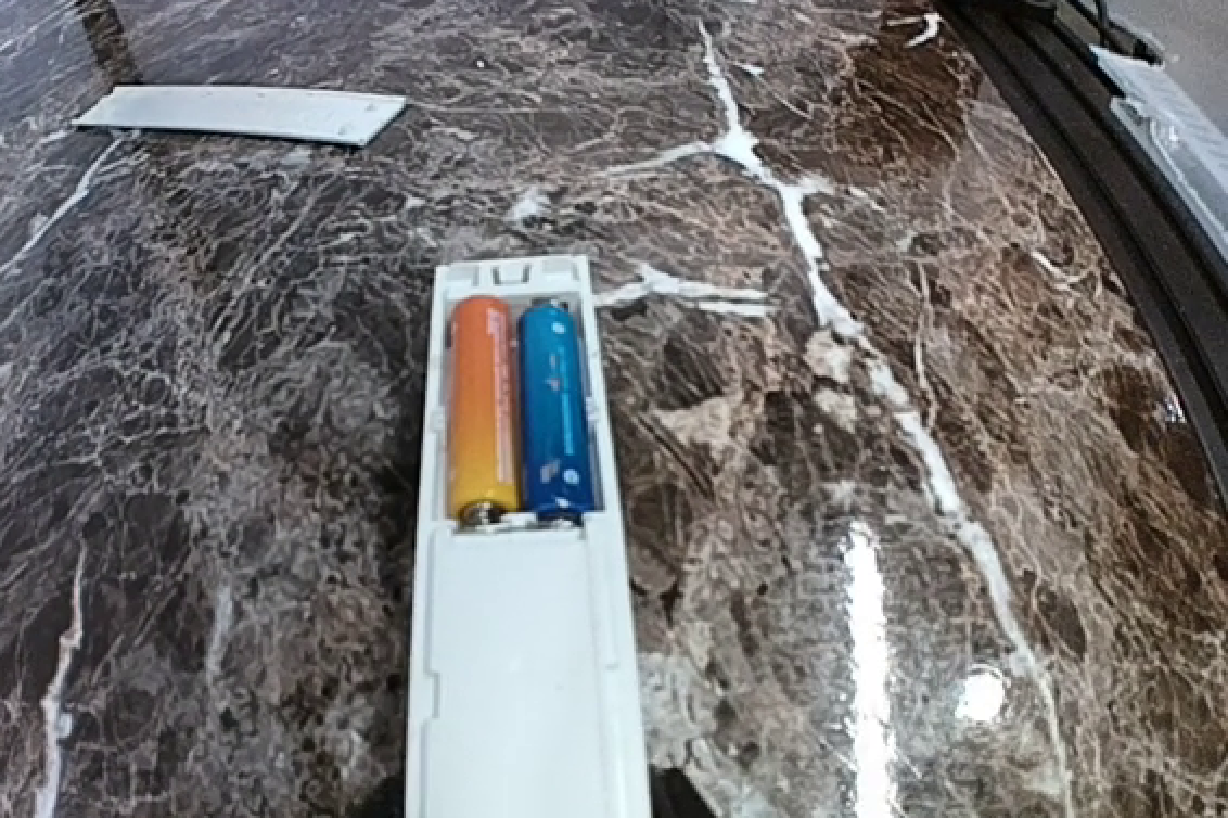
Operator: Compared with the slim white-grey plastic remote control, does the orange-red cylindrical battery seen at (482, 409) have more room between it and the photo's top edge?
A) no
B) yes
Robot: A)
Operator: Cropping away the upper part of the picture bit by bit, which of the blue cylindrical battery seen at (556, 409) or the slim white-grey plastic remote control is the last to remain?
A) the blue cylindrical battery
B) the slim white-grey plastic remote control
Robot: B)
